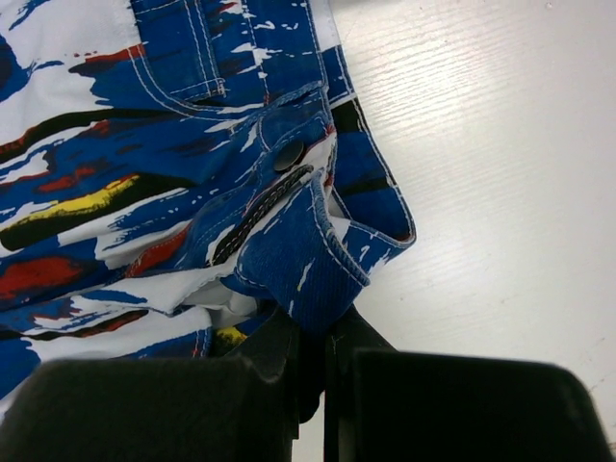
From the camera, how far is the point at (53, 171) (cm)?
Close to 21.3 centimetres.
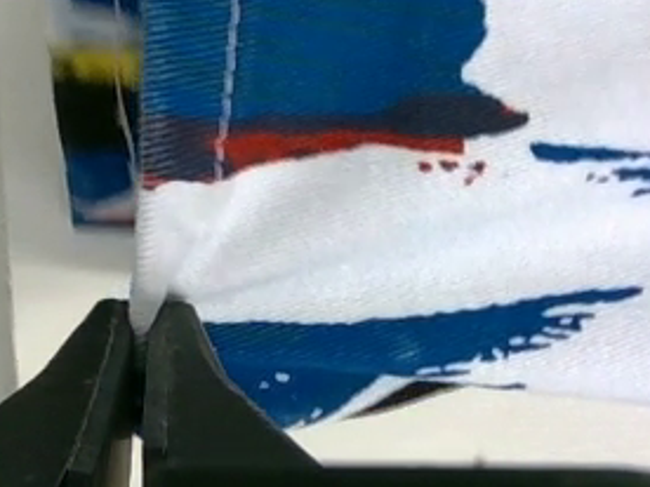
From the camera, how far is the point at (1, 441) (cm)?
Close to 8.7 centimetres.
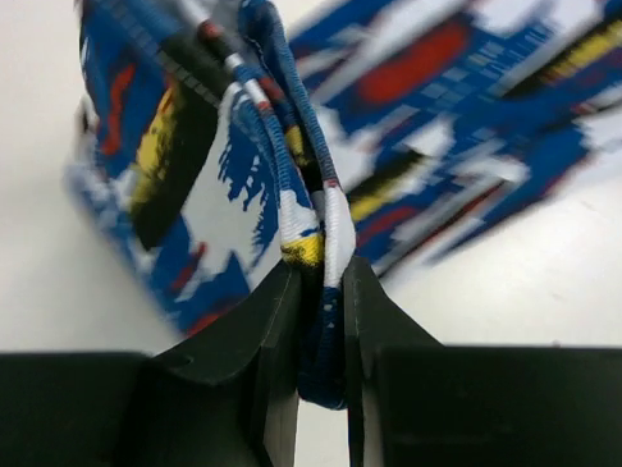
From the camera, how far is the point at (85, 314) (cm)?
Close to 34.9 centimetres.
